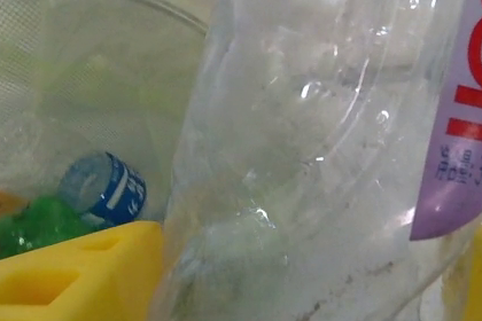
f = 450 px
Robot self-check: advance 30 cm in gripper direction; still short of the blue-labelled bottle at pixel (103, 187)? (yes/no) No.
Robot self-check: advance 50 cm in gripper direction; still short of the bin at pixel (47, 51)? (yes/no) No.
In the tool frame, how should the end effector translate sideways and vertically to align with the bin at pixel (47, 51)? Aligning the claw with the bin at pixel (47, 51) in the tool frame takes 0.177 m to the left and 0.046 m down.
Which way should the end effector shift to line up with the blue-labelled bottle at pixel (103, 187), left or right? Looks like left.
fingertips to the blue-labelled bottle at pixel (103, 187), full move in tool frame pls The gripper should go 0.166 m to the left, 0.169 m down and 0.218 m forward.
